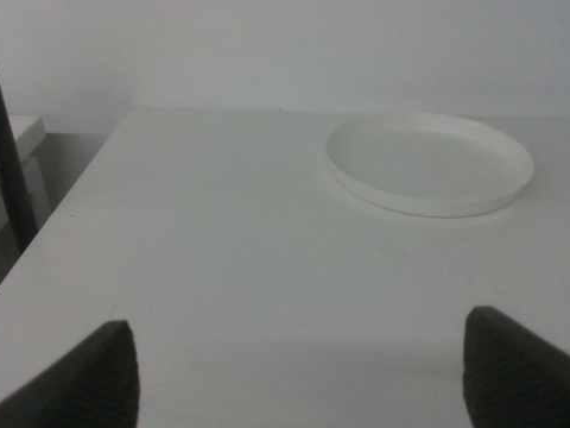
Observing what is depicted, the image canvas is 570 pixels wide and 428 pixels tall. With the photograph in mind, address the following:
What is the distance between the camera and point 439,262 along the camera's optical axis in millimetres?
385

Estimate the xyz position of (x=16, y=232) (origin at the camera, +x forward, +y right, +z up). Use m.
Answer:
(0.449, -0.221, -0.015)

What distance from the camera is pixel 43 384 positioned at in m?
0.088

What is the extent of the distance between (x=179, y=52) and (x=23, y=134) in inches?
7.49

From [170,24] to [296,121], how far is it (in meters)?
0.170

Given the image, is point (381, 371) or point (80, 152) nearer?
point (381, 371)

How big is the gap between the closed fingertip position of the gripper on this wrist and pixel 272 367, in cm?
19.3

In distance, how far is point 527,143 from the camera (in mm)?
559

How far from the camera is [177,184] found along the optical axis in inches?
19.09

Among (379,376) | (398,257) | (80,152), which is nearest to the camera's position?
(379,376)

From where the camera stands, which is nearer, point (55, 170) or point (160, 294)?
point (160, 294)

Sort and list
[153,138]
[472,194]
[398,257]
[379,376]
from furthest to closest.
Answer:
1. [153,138]
2. [472,194]
3. [398,257]
4. [379,376]

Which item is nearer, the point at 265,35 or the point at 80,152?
the point at 265,35

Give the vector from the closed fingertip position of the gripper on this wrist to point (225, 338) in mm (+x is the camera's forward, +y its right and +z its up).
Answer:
(203, -42, -45)

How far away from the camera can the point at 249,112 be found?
2.081 feet

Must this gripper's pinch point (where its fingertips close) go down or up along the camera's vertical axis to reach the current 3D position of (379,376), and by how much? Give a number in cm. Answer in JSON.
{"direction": "down", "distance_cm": 6.0}

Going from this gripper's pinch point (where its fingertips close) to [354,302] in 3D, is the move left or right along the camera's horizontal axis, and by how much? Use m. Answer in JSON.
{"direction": "right", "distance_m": 0.039}

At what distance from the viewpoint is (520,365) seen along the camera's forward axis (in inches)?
3.64

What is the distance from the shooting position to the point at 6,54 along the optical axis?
24.05 inches

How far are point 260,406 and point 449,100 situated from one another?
17.51 inches

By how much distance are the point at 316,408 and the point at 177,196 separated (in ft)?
0.808

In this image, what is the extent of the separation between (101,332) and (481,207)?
378mm

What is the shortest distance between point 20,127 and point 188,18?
0.719 ft

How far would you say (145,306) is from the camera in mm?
348

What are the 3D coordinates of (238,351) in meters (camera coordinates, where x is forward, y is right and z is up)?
(0.313, -0.027, -0.080)

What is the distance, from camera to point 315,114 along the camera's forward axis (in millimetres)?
627

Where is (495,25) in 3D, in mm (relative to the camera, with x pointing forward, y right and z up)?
(558, 219, 196)
